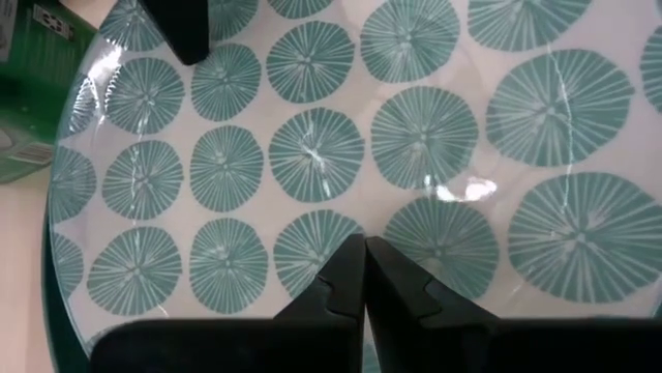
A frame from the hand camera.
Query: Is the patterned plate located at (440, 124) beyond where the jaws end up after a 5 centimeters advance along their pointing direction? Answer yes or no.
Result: No.
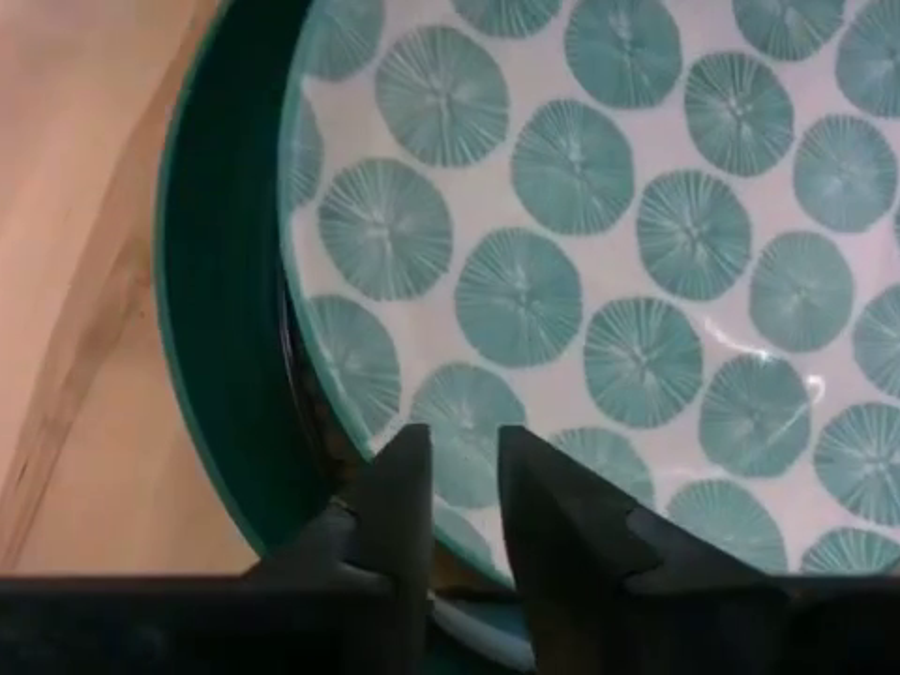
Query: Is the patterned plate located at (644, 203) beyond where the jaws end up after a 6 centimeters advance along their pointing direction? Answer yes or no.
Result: Yes.
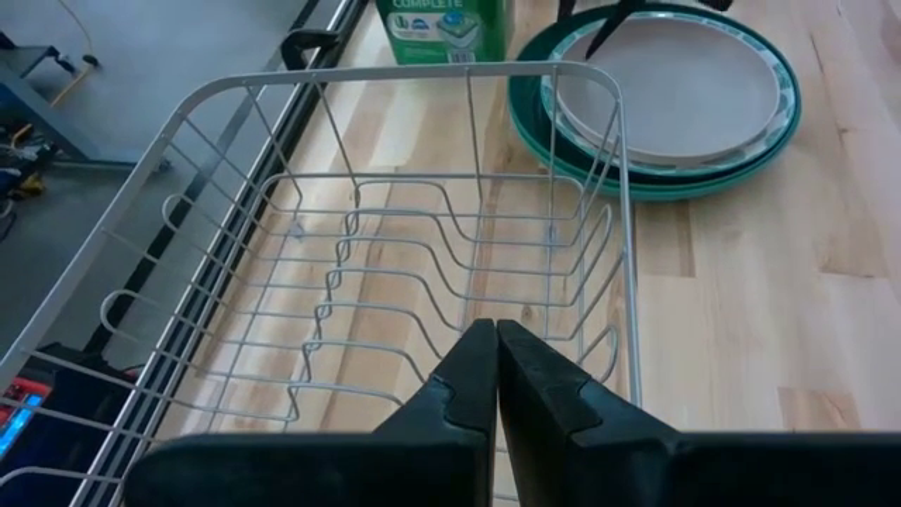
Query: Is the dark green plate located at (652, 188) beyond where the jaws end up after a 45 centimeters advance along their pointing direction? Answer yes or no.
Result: No.
